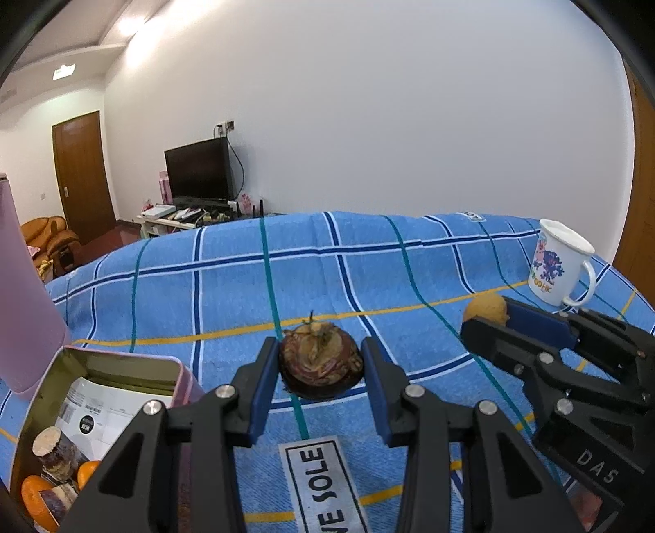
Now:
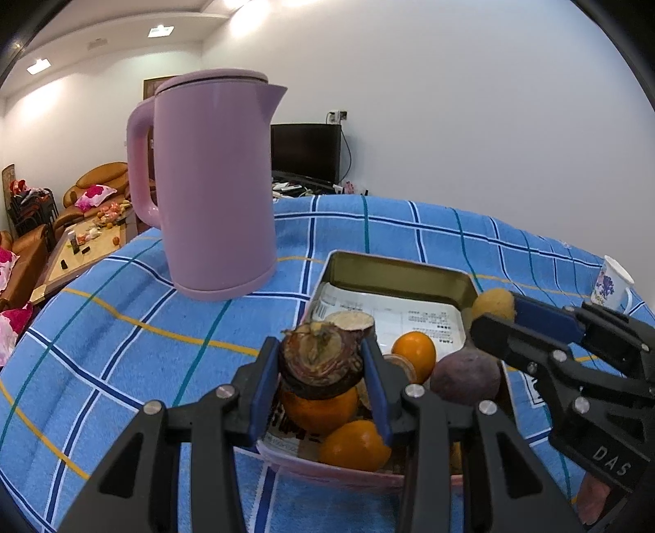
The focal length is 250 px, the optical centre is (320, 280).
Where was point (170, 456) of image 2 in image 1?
on the gripper
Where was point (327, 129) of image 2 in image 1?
[215, 144]
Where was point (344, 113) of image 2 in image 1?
[231, 123]
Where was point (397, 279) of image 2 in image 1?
[123, 371]
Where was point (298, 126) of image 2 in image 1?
[189, 146]
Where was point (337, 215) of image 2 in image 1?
[111, 278]
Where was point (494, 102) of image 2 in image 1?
[384, 73]
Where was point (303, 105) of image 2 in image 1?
[194, 123]
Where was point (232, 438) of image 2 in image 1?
on the gripper
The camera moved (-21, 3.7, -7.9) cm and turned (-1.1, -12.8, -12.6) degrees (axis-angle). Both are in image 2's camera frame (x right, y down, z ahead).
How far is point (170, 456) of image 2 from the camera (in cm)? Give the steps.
Same point in image 1: it moves with the camera, so can't triangulate
Depth by eye: about 5.2 cm
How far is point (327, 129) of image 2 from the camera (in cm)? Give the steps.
Same point in image 1: (215, 144)
Lens distortion: too large to triangulate
Depth by eye: about 150.3 cm
